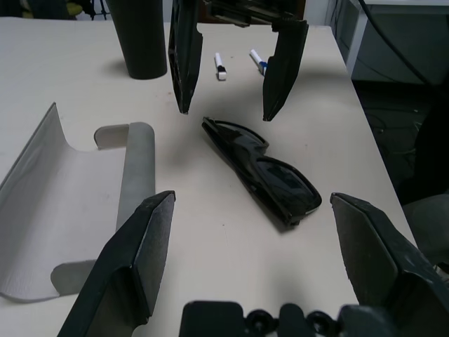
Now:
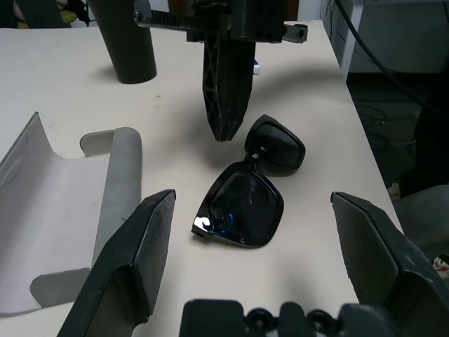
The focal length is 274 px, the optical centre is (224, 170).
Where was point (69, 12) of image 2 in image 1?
[75, 5]
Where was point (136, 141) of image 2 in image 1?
[151, 136]
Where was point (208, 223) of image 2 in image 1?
moved
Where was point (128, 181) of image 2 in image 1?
[144, 175]
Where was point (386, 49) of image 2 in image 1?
[388, 58]
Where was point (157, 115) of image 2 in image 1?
[169, 112]
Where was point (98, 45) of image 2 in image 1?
[107, 40]
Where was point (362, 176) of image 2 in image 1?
[372, 181]
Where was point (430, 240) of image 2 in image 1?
[430, 247]
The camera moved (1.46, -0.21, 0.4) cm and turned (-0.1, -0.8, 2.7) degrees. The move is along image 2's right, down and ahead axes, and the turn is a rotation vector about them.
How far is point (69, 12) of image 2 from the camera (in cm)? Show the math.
Same point in image 1: (75, 5)
Lens distortion: small
Without the rotation = (75, 5) rotated by (0.1, 0.8, -2.7) degrees = (72, 13)
Parallax in x = 72 − 69 = 3 px, too small to triangulate
Depth ≈ 145.8 cm
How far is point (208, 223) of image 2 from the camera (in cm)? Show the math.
Same point in image 1: it moved, so can't triangulate
Depth ≈ 18.0 cm
